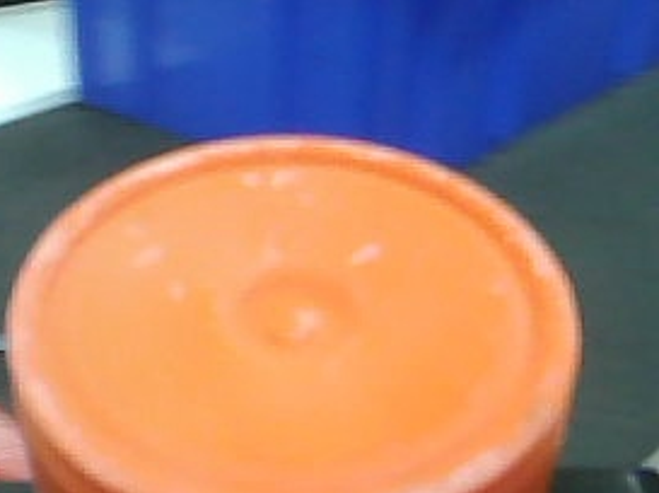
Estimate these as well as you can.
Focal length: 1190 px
Prompt: Depth check: is the upright orange capacitor at pixel column 295, row 414 in front of pixel column 636, row 3 from the camera's point of view? Return a boolean.
Response: true

Prompt: Roughly how far is pixel column 191, row 346 from the upright orange capacitor at pixel column 295, row 414 in the actual scene?
Response: ~1.0 cm

Prompt: Could you estimate how far pixel column 63, row 453 is from the camera?
Response: ~8.1 cm

Prompt: Given pixel column 377, row 385 and pixel column 539, row 126, return the one farther from the camera.
Response: pixel column 539, row 126

Prompt: Tell me the distance from the camera to pixel column 602, row 271.
Response: ~72.5 cm

